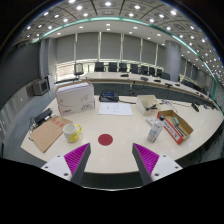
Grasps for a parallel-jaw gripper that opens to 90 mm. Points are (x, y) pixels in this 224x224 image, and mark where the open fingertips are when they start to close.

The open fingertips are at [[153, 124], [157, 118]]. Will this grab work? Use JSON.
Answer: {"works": false, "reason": "slips"}

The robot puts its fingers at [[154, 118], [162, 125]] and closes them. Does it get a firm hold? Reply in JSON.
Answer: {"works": false, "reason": "misses"}

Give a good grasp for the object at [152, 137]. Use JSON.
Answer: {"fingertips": [[156, 117], [164, 123]]}

